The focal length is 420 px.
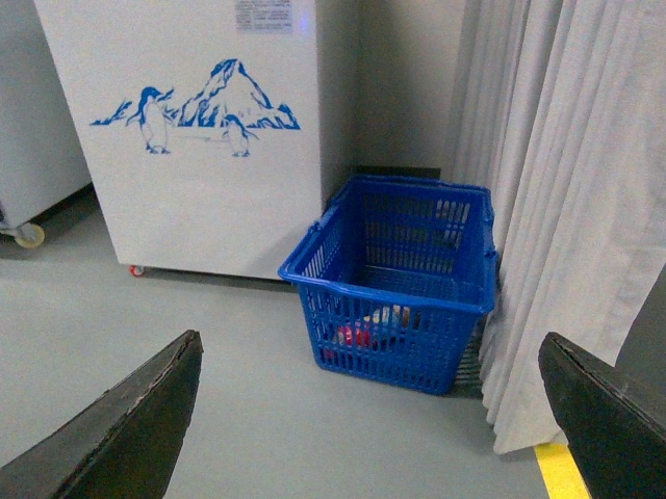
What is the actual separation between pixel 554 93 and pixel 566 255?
0.619 feet

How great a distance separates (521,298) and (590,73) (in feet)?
0.929

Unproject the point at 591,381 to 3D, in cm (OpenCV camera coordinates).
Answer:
(5.1, 2.5, 8.2)

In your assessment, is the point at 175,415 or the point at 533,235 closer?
the point at 175,415

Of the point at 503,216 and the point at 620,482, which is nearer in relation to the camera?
the point at 620,482

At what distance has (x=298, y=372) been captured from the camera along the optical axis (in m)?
0.768

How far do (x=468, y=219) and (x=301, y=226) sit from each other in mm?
369

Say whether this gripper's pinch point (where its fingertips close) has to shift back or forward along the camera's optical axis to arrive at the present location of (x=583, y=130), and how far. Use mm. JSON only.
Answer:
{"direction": "forward", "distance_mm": 321}

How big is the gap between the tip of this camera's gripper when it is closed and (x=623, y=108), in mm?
391

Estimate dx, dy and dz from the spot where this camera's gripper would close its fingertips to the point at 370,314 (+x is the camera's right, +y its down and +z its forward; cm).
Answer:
(5.4, 7.5, 57.7)

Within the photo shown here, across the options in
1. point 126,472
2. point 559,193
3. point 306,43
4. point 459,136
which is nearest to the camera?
point 126,472

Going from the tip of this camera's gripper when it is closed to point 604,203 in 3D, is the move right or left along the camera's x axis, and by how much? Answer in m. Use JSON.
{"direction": "right", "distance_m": 0.256}

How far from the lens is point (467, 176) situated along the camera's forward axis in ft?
3.274

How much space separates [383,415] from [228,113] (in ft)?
1.934

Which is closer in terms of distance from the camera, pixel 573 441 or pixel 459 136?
pixel 573 441

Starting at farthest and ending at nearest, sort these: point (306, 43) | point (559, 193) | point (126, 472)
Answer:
point (306, 43) → point (559, 193) → point (126, 472)

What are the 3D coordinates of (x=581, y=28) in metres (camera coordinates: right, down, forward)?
(0.252, -0.230, 0.417)

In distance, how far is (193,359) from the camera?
0.095 m

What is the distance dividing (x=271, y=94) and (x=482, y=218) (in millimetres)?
444

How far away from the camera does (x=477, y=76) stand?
935mm

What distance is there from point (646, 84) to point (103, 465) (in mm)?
444

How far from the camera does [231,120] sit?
2.431ft

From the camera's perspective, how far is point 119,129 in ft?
2.563

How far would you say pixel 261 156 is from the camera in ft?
2.527

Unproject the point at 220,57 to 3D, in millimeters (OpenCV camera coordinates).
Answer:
(-189, -330, 688)

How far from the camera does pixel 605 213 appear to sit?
1.319 ft

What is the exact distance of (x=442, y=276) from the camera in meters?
1.001
